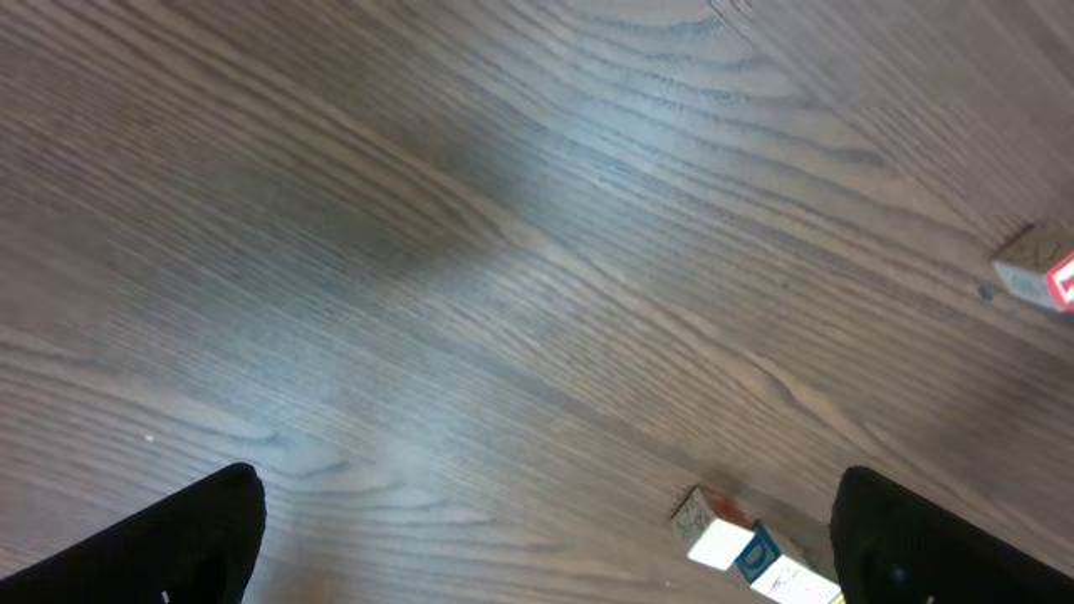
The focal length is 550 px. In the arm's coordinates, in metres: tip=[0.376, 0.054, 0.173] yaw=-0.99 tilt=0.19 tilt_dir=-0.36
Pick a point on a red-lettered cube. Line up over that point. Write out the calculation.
Red-lettered cube: at (1039, 275)
Going straight down, the gripper lands at: (481, 248)
Error right in the picture ≈ 0.286 m
Error up in the picture ≈ -0.016 m
Picture right, in the arm's axes = (cos(yaw), sin(yaw)) = (cos(-0.99), sin(-0.99)) = (0.549, -0.836)
Picture up, in the arm's axes = (-sin(yaw), cos(yaw)) = (0.836, 0.549)
Move = error right × picture right + error up × picture up = 0.286 × (0.549, -0.836) + (-0.016) × (0.836, 0.549) = (0.144, -0.248) m
New position = tip + move = (0.376, 0.054) + (0.144, -0.248) = (0.520, -0.194) m
Distance to move = √(0.144² + (-0.248)²) = 0.287 m
Already lined up (within 0.02 m)? 0.287 ≥ 0.02, so no
